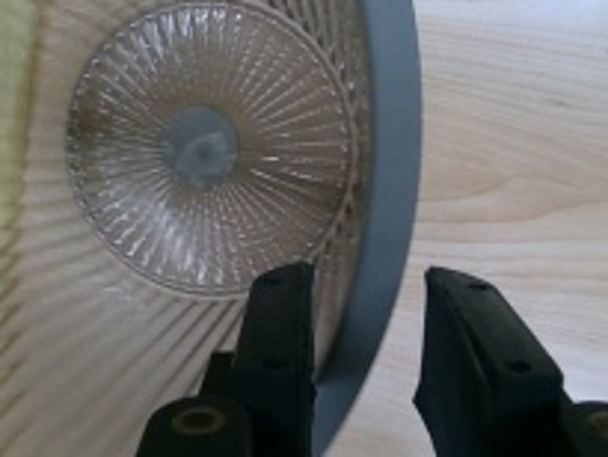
estimated depth of the point at [606, 366] = 353 mm
the point at [550, 63] distance to camera = 340 mm
the point at [550, 63] to the point at [570, 360] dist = 162 mm
lens-to-point at [517, 84] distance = 343 mm
Distance (the point at [606, 366], the point at [499, 227]) = 100 mm
